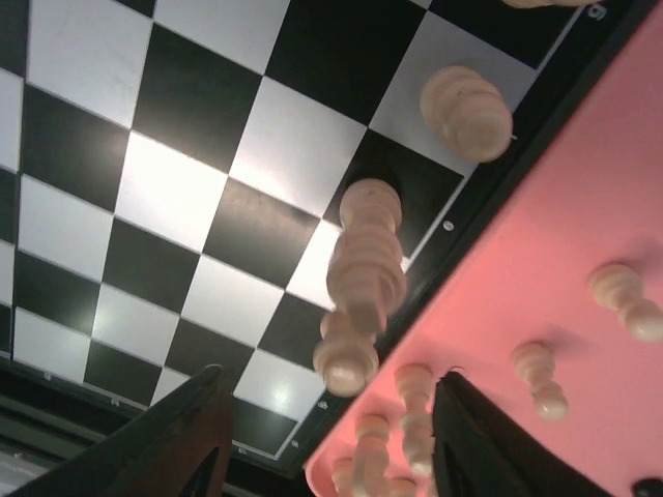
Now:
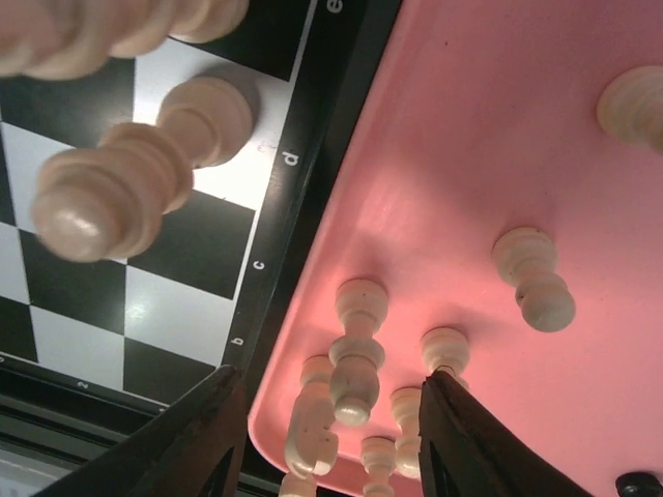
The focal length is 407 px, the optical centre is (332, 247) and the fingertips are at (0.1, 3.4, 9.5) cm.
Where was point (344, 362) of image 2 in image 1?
[415, 431]
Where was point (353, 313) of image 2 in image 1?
[413, 393]
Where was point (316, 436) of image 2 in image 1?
[377, 479]
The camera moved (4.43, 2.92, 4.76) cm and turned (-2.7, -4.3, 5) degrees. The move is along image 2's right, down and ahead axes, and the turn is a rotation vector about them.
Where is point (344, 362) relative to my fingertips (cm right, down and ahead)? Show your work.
Match in image 1: (415, 431)
Lens distortion: small
With the camera's turn undone = (415, 431) rotated by (2.7, 4.3, -5) degrees = (460, 403)
Parallax in x = 460 - 344 = 116 px
Pixels from centre = 460 - 332 = 128 px
Depth = (focal length · move right - pixels from centre · move ahead) / parallax = (407 · 4.43 - 128 · 4.76) / 116 = (1803.01 - 609.28) / 116 = 1193.73 / 116 = 10.3 cm
Right of the camera = (x - centre x) · depth / focal length = (344 - 332) · 10.3 / 407 = 0.3 cm
Down from the camera = (y - centre y) · depth / focal length = (362 - 247) · 10.3 / 407 = 2.9 cm
From the fingertips = (right, down, depth) - fingertips = (0.3, 2.9, 10.3) - (0.1, 3.4, 9.5) = (0.2, -0.5, 0.8) cm
Between the fingers? maybe
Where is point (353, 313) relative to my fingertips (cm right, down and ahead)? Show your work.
Match in image 1: (413, 393)
Lens distortion: small
With the camera's turn undone = (413, 393) rotated by (2.7, 4.3, -5) degrees = (455, 365)
Parallax in x = 455 - 353 = 102 px
Pixels from centre = 455 - 332 = 123 px
Depth = (focal length · move right - pixels from centre · move ahead) / parallax = (407 · 4.43 - 123 · 4.76) / 102 = (1803.01 - 585.48) / 102 = 1217.53 / 102 = 11.9 cm
Right of the camera = (x - centre x) · depth / focal length = (353 - 332) · 11.9 / 407 = 0.6 cm
Down from the camera = (y - centre y) · depth / focal length = (313 - 247) · 11.9 / 407 = 1.9 cm
From the fingertips = (right, down, depth) - fingertips = (0.6, 1.9, 11.9) - (0.1, 3.4, 9.5) = (0.5, -1.5, 2.4) cm
Between the fingers? no
